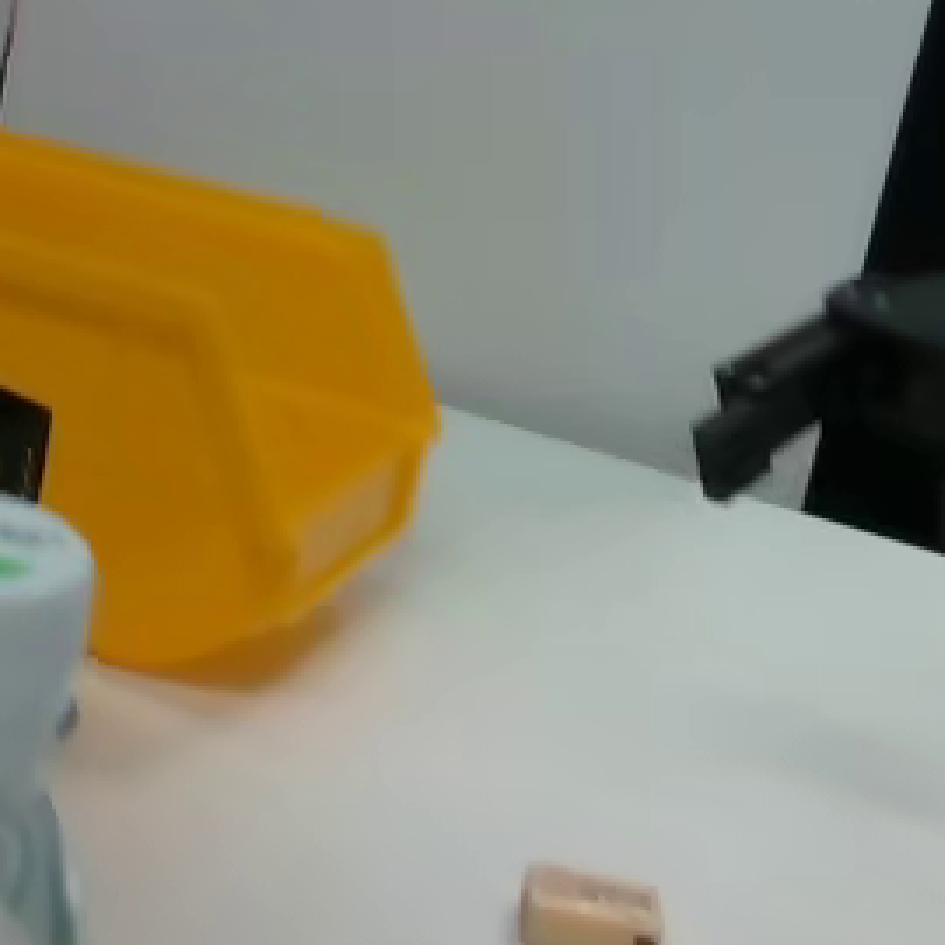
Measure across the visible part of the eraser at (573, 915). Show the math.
Physical size: about 3.3 cm
Opposite edges: (518, 903), (658, 934)
Size in the image = sqrt((658 - 518)^2 + (934 - 903)^2) = 143 px
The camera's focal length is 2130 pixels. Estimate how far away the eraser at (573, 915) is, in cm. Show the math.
Depth = focal length * physical size / size in the image = 2130 * 3.3 / 143 = 49.2 cm
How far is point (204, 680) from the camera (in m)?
0.615
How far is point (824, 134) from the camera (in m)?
0.894
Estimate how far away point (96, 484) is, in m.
0.597
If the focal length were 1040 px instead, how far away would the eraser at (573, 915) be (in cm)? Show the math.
Depth = focal length * physical size / size in the image = 1040 * 3.3 / 143 = 24.0 cm
